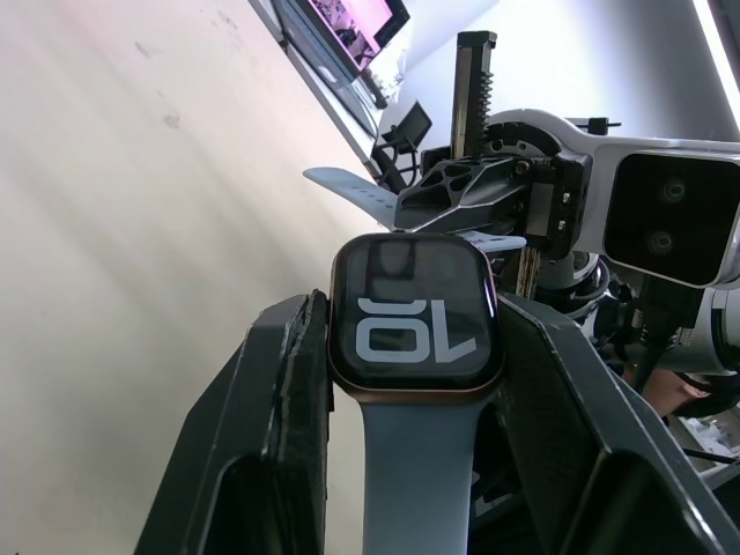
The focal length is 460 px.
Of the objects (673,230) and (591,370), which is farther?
(673,230)

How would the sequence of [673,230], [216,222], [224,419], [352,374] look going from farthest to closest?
[216,222] > [673,230] > [352,374] > [224,419]

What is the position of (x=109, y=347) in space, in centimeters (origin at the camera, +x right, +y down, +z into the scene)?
(-7.7, 2.1, 13.4)

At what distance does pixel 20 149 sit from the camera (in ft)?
0.475

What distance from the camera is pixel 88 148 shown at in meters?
0.172

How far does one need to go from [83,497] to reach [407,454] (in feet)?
0.255

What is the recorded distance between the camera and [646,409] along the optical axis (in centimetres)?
6.1

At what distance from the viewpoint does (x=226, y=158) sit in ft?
0.856

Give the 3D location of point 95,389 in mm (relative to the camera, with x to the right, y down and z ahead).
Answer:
(-75, 31, 123)

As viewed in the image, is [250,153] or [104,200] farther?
[250,153]

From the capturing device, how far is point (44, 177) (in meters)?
0.146

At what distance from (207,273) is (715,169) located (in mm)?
184

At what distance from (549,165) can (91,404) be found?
160 mm

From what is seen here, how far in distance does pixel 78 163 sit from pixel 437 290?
144mm

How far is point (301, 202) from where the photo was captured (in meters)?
0.321

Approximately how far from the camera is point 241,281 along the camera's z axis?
208 mm

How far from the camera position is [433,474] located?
3.48 inches

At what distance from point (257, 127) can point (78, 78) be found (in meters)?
0.150

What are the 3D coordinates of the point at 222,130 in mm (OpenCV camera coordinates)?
(-90, -90, 279)

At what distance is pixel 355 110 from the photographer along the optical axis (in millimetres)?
902

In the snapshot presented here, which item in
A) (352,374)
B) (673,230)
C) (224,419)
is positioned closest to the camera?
(224,419)

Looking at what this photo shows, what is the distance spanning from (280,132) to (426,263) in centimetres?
29.9
